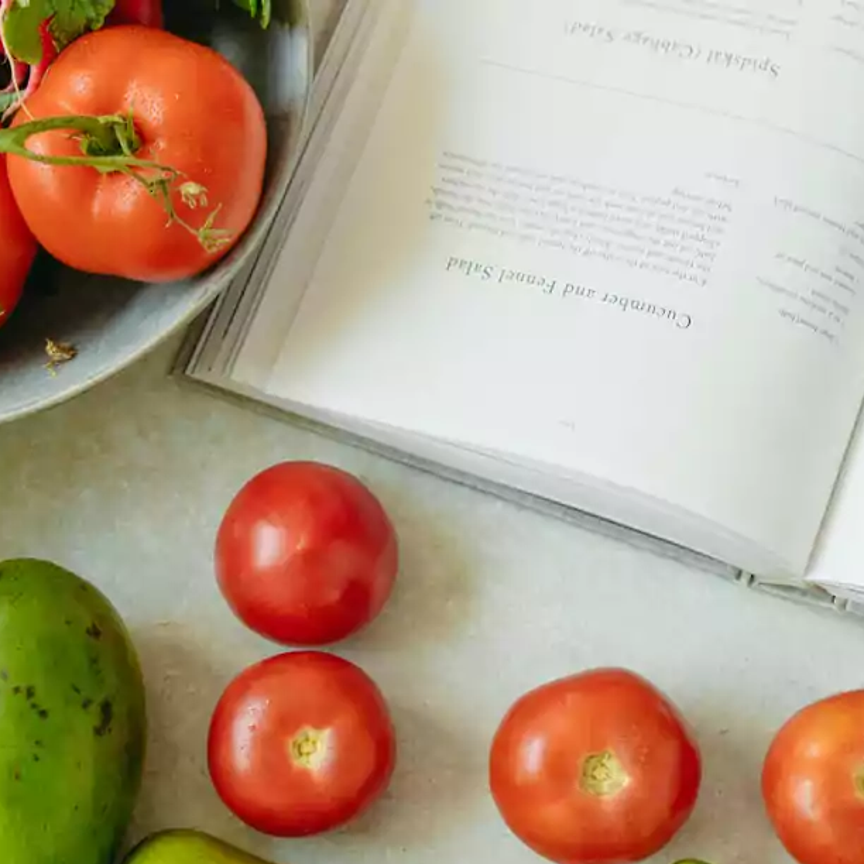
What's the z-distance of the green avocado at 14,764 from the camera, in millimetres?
610
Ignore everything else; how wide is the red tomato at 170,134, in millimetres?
71
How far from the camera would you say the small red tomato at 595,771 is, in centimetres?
64.5
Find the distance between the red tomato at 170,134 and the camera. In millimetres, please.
603
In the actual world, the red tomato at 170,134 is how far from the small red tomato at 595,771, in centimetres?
22.2
